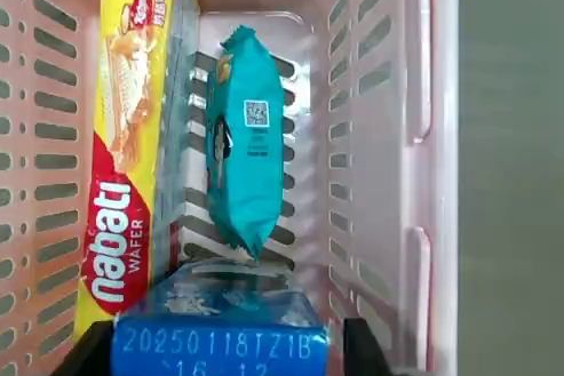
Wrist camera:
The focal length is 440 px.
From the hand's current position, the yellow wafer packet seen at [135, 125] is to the left.
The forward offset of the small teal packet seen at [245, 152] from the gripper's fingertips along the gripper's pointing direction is 0.093 m.
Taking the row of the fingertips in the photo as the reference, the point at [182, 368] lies below it.
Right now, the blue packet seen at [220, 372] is 0.039 m from the gripper tips.
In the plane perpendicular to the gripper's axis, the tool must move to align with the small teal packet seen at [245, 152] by 0.001 m right and 0.055 m up.
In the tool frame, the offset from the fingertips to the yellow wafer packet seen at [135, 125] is 0.045 m left, 0.070 m up and 0.047 m forward.
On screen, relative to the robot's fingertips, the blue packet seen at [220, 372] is lower.
